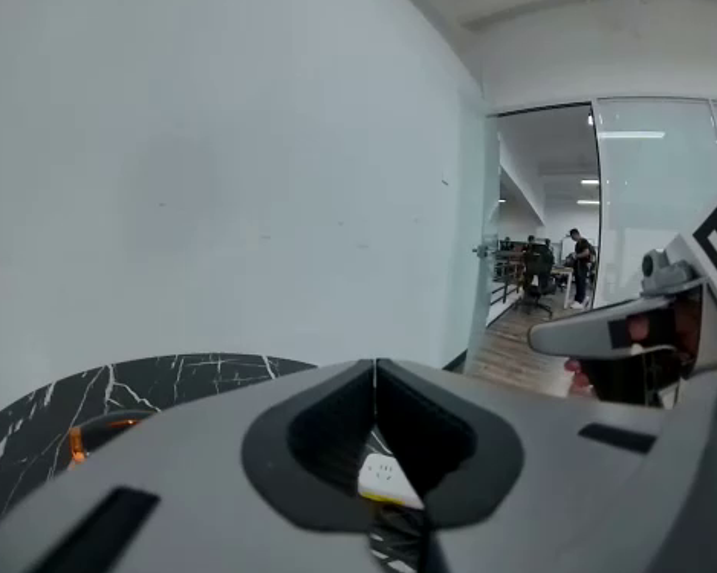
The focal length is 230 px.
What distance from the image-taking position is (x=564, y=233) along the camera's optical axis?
294.5cm

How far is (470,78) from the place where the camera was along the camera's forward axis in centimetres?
123.2

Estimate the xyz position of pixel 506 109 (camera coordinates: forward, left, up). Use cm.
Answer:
(141.4, -129.8, 150.5)

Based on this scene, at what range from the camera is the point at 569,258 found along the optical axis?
2951mm

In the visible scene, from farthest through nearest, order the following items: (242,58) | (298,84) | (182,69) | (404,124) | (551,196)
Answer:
(551,196) > (404,124) > (298,84) > (242,58) > (182,69)

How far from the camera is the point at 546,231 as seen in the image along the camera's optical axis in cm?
314.6

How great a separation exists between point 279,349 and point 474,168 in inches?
65.88

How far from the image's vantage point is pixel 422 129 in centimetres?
96.3

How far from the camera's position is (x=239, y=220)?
1.810 ft

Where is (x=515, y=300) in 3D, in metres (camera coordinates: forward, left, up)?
(3.408, -2.614, -0.298)

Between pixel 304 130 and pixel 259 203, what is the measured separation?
0.275 metres

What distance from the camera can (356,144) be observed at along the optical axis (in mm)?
735

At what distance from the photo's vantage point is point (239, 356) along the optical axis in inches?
20.96

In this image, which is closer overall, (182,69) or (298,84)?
(182,69)

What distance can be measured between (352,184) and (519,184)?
3182 millimetres

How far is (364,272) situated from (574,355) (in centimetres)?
80.2

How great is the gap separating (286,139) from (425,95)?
0.885 metres

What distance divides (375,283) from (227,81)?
85.2cm

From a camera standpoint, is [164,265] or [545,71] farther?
[545,71]

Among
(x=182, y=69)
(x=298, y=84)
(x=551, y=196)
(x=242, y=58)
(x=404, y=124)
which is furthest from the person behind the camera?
(x=551, y=196)

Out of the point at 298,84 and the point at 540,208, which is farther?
the point at 540,208

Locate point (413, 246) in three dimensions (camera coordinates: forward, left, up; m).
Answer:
(1.078, -0.266, 0.189)

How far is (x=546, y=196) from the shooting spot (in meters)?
3.002
